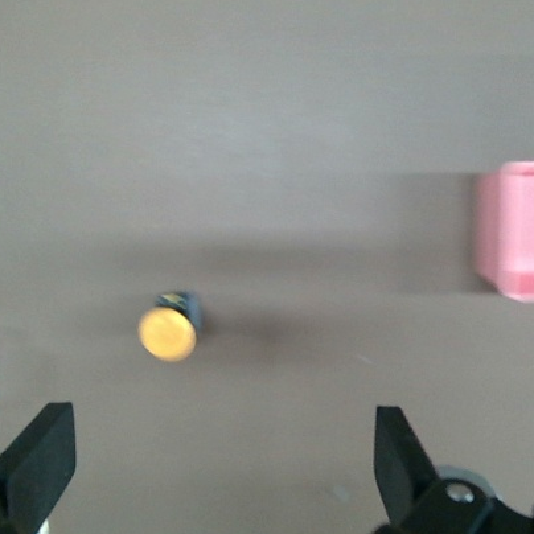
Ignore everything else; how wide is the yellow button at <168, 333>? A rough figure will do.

approx. 4 cm

